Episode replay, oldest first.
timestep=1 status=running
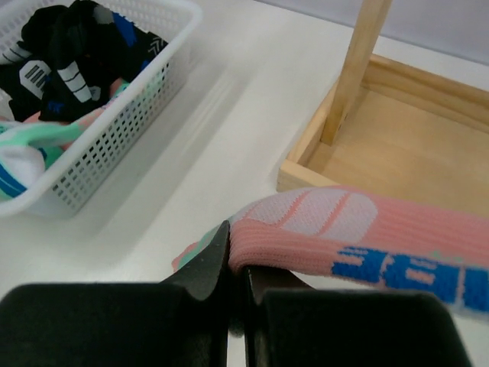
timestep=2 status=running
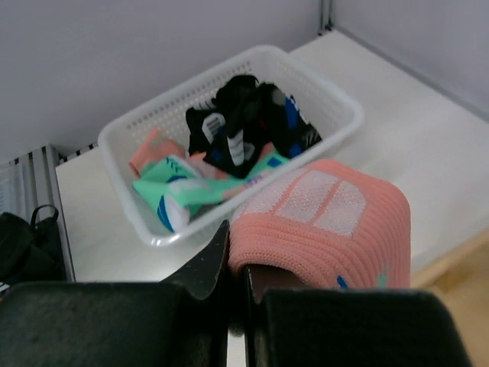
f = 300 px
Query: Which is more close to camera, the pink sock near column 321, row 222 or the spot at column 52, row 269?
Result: The pink sock near column 321, row 222 sits closer.
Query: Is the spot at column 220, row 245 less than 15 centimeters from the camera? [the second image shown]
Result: Yep
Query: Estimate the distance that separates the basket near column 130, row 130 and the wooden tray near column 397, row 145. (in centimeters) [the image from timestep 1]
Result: I get 34.7 centimeters.
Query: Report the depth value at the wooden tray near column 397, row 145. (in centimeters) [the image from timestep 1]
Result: 39.2 centimeters or so.
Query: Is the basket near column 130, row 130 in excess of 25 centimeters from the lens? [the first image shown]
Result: Yep
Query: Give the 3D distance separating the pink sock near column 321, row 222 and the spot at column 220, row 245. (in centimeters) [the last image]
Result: Estimated: 3.7 centimeters.
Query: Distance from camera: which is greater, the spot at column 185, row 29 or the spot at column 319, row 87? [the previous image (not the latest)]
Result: My answer is the spot at column 319, row 87.
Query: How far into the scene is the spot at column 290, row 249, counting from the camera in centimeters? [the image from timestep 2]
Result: That's 9.2 centimeters.
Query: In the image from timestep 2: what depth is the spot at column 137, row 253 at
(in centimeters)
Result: Roughly 46.6 centimeters from the viewpoint.
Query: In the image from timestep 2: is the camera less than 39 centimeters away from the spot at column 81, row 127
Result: Nope
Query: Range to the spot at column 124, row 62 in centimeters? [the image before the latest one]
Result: About 39.8 centimeters.
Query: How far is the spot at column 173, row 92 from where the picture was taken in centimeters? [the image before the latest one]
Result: 44.3 centimeters.
